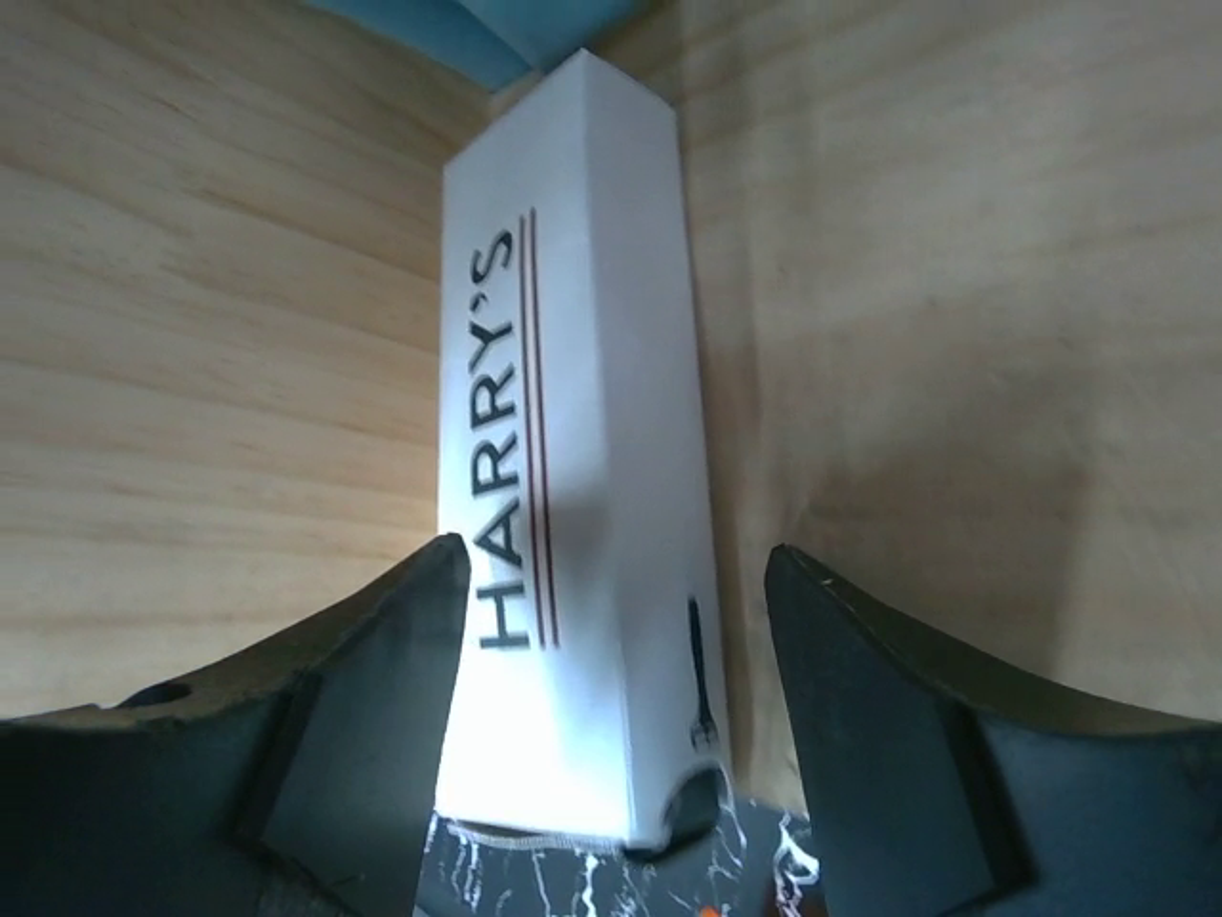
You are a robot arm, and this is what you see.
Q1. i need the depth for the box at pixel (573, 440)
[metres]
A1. ~0.152 m

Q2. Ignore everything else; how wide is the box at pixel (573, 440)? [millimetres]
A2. ~64 mm

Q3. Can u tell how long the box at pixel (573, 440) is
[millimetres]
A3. ~163 mm

